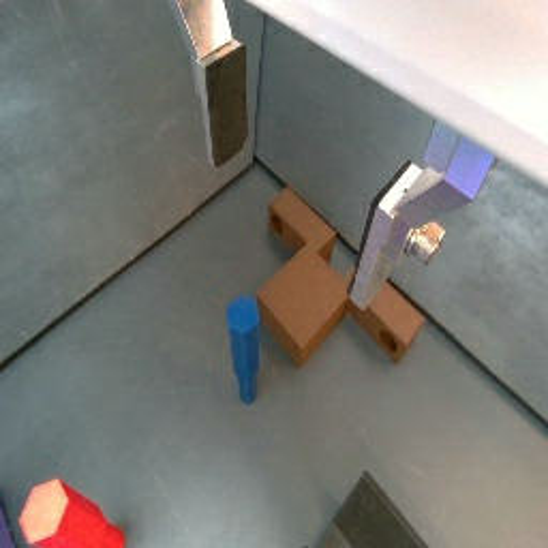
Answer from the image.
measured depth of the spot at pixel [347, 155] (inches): 15
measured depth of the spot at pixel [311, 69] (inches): 16
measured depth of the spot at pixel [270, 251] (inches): 15
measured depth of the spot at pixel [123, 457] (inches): 11
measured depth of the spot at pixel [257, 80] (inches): 17
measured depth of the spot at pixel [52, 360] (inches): 12
